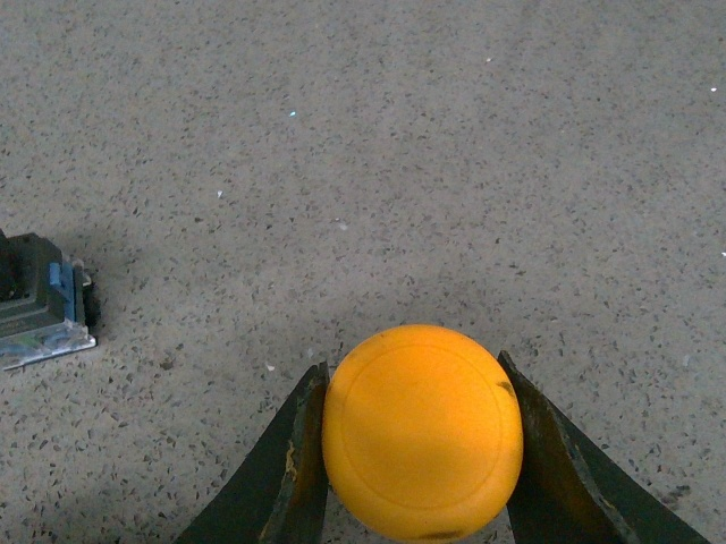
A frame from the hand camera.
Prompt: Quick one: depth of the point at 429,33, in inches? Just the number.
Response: 11.0

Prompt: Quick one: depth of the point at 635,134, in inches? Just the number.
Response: 9.7

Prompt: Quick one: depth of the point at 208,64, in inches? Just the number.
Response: 9.9

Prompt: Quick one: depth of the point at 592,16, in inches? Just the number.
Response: 11.9

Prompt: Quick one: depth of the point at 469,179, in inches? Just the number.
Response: 8.8

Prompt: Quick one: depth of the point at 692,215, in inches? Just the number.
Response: 8.7

